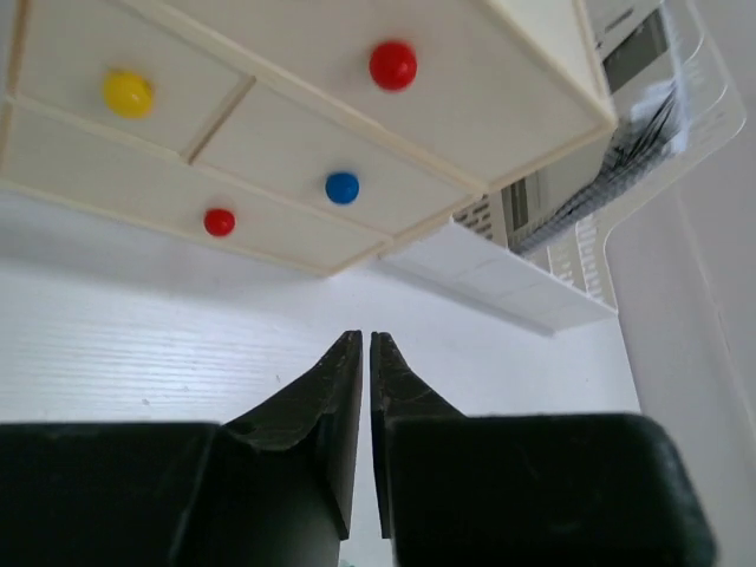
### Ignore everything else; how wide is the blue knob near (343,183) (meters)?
0.018 m.

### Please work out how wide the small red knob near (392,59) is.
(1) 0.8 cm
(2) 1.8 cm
(2)

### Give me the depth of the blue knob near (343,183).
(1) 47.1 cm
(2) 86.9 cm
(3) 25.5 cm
(3)

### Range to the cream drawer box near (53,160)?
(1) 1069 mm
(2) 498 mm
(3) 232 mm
(3)

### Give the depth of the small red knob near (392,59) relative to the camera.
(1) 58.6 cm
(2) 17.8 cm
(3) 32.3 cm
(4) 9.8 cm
(2)

